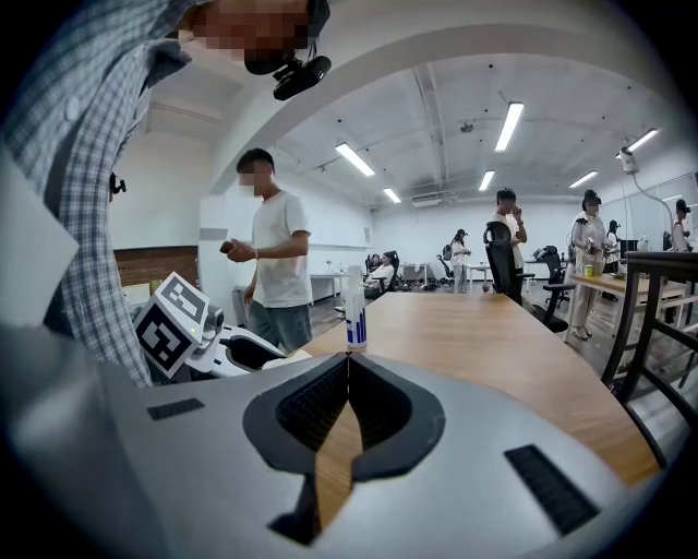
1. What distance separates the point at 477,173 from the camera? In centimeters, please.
393.8 cm
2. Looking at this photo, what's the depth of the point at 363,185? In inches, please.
182.3 in
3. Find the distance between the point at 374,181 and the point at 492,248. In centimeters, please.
428.0 cm
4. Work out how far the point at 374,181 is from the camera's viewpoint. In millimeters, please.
4440 mm
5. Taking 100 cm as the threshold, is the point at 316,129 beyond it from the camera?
yes
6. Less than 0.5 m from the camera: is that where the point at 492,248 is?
no
